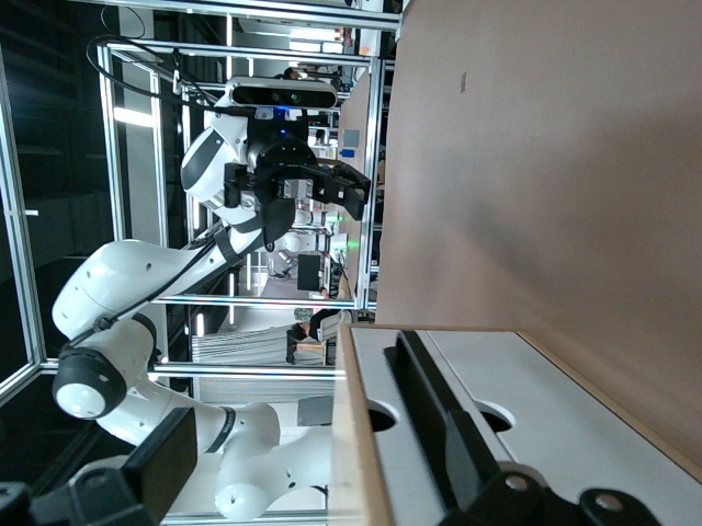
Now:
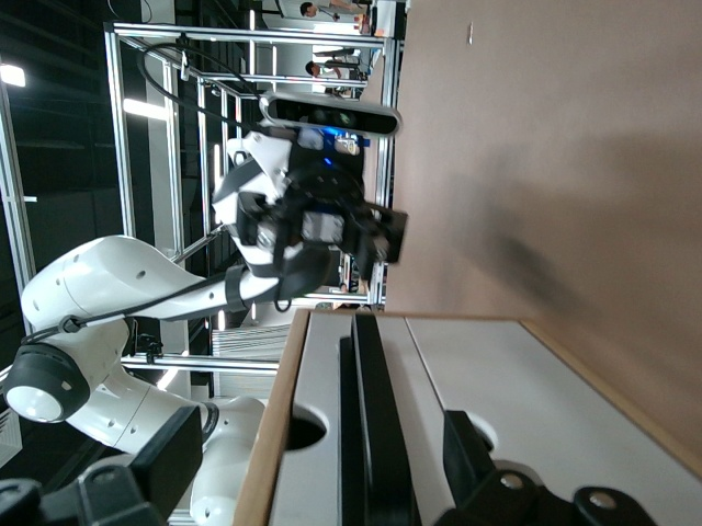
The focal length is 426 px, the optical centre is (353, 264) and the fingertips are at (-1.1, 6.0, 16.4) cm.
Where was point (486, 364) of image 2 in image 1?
[498, 367]
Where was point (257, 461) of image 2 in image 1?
[357, 436]
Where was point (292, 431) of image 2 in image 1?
[371, 418]
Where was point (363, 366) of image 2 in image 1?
[423, 368]
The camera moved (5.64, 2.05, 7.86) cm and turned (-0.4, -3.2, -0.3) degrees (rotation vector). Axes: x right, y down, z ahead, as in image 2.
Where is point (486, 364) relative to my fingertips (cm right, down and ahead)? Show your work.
In image 1: (498, 367)
Lens distortion: small
Corrected for the turn = (498, 367) rotated by (0.4, 3.2, 0.3) degrees = (524, 367)
Disparity in x = 524 - 486 = 38 px
Pixels from centre = 524 - 353 = 171 px
Depth = (focal length × move right - pixels from centre × move ahead) / disparity = (426 × 5.64 - 171 × 7.86) / 38 = (2402.64 - 1344.06) / 38 = 1058.58 / 38 = 27.9 cm
Right of the camera = (x - centre x) × depth / focal length = (486 - 353) × 27.9 / 426 = 8.7 cm
Down from the camera = (y - centre y) × depth / focal length = (364 - 264) × 27.9 / 426 = 6.5 cm
Offset = (right, down, depth) - fingertips = (8.7, 6.5, 27.9) - (-1.1, 6.0, 16.4) = (9.8, 0.5, 11.5) cm
Would the fingertips close on that exact spot? no
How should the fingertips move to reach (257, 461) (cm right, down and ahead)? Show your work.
In image 1: (357, 436)
Lens distortion: small
Corrected for the turn = (357, 436) rotated by (0.4, 3.2, 0.3) degrees = (380, 433)
Disparity in x = 380 - 257 = 123 px
Pixels from centre = 380 - 353 = 27 px
Depth = (focal length × move right - pixels from centre × move ahead) / disparity = (426 × 5.64 - 27 × 7.86) / 123 = (2402.64 - 212.22) / 123 = 2190.42 / 123 = 17.8 cm
Right of the camera = (x - centre x) × depth / focal length = (257 - 353) × 17.8 / 426 = -4.0 cm
Down from the camera = (y - centre y) × depth / focal length = (461 - 264) × 17.8 / 426 = 8.2 cm
Offset = (right, down, depth) - fingertips = (-4.0, 8.2, 17.8) - (-1.1, 6.0, 16.4) = (-2.9, 2.2, 1.4) cm
Would the fingertips close on that exact spot? no
